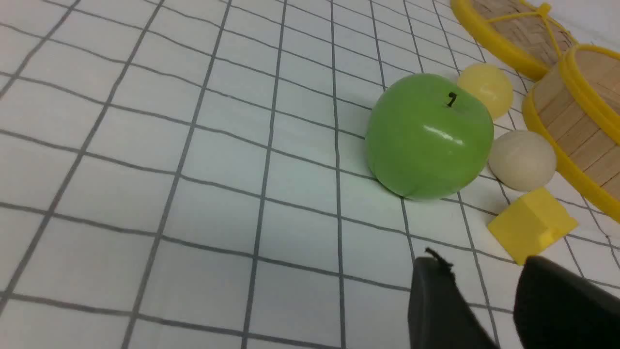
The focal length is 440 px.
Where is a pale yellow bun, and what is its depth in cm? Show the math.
Pixel: (486, 88)
Edge pixels: (469, 66), (510, 107)
Apparent size = sqrt((510 - 469)^2 + (107 - 66)^2) = 58 px
Real size: about 5.2 cm
Distance = focal length * real size / apparent size = 440 * 5.2 / 58 = 39.4 cm
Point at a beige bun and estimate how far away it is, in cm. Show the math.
Pixel: (522, 160)
Edge pixels: (503, 183), (542, 135)
Apparent size = sqrt((542 - 503)^2 + (183 - 135)^2) = 62 px
Real size: about 4.8 cm
Distance = focal length * real size / apparent size = 440 * 4.8 / 62 = 34.1 cm
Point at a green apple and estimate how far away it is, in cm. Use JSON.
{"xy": [428, 135], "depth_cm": 25.1}
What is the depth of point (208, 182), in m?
0.247
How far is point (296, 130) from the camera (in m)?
0.301
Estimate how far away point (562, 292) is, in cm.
9.7
